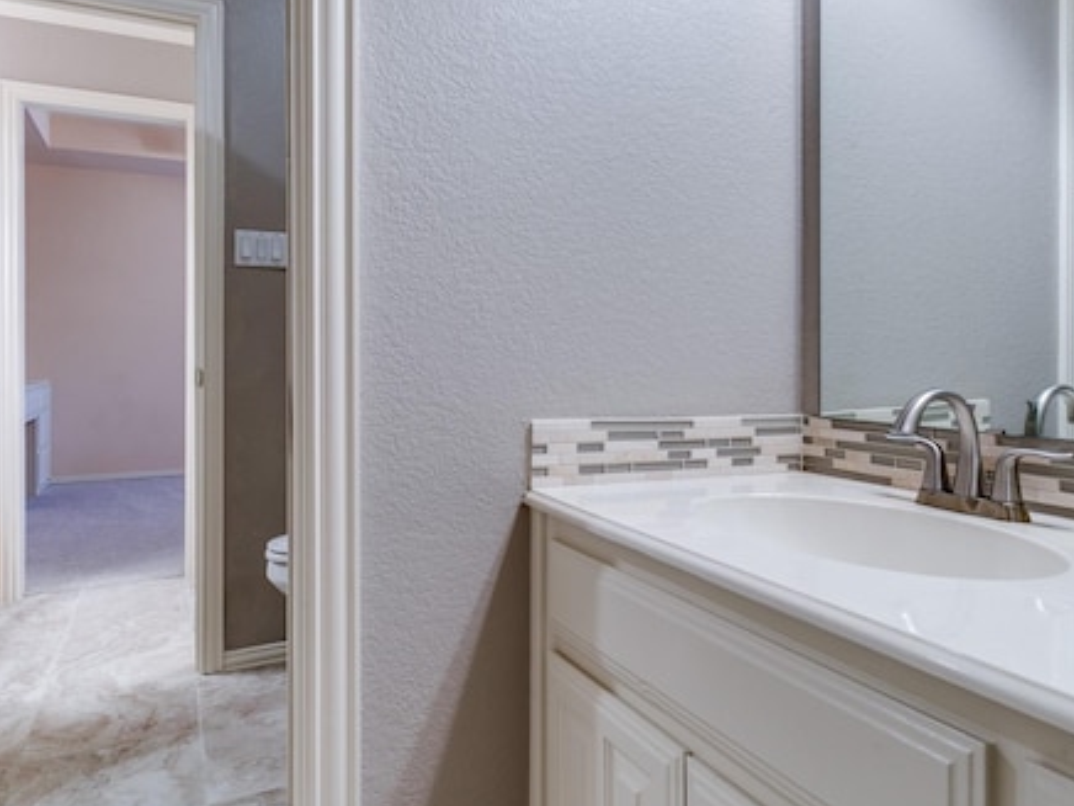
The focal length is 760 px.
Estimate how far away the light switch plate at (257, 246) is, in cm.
232.0
